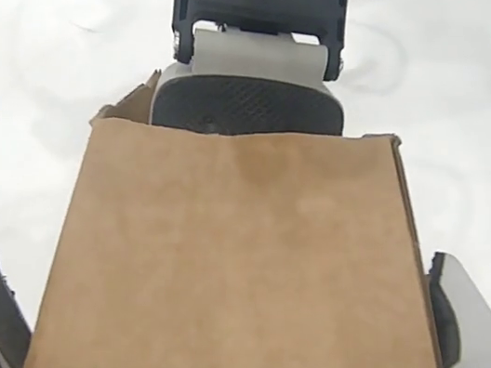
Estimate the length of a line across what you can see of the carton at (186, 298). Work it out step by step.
Actual size ≈ 8.0 cm
Edges: (46, 290), (429, 313)
Apparent size = √((429 − 46)² + (313 − 290)²) = 384 px
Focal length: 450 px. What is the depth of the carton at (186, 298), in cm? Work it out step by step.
Distance = focal length × actual size ÷ apparent size = 450 × 8.0 ÷ 384 = 9.4 cm
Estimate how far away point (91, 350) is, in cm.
8.4
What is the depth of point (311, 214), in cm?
10.3
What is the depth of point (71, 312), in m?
0.089
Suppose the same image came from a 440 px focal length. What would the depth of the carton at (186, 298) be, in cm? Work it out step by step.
Distance = focal length × actual size ÷ apparent size = 440 × 8.0 ÷ 384 = 9.2 cm
